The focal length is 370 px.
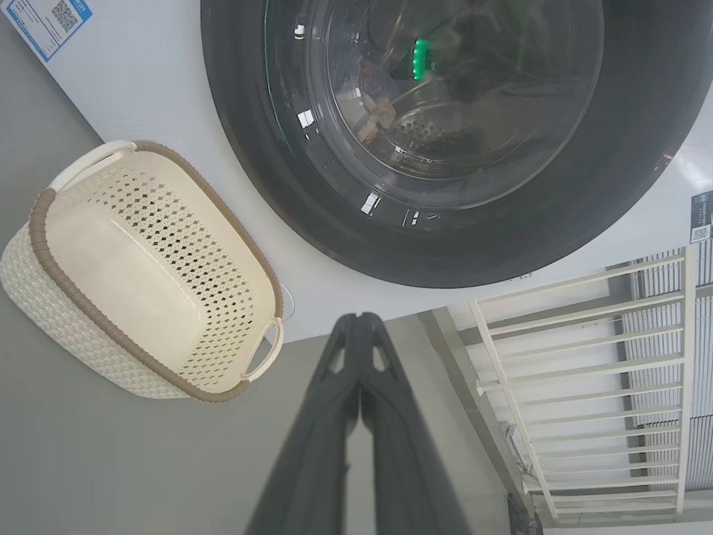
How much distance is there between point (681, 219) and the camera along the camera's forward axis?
381 millimetres

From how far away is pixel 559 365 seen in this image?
175.2 centimetres

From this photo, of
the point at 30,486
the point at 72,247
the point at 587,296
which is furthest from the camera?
the point at 587,296

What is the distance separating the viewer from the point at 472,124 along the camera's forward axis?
1.357 feet

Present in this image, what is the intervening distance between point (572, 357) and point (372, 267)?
1.676m

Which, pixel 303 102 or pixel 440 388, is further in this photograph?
pixel 440 388

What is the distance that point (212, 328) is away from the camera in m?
0.563

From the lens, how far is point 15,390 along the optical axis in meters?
0.351

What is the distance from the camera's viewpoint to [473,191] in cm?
42.3

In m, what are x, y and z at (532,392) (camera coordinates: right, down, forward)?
(0.937, 0.667, 1.891)

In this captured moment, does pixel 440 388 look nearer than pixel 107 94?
No

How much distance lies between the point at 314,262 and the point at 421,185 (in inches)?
7.49

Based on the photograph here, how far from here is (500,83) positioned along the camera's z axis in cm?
38.4

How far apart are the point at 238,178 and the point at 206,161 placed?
0.146ft

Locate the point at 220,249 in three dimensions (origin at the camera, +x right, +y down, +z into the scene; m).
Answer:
(-0.195, -0.025, 0.529)

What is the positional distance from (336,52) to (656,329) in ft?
5.819

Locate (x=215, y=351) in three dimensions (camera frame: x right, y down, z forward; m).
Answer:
(-0.197, 0.119, 0.516)

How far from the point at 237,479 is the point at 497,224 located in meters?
0.513

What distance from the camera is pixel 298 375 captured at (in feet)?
2.407

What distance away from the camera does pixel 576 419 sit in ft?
6.365

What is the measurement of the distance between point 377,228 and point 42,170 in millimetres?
410

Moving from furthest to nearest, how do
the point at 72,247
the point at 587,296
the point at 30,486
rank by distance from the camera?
1. the point at 587,296
2. the point at 72,247
3. the point at 30,486
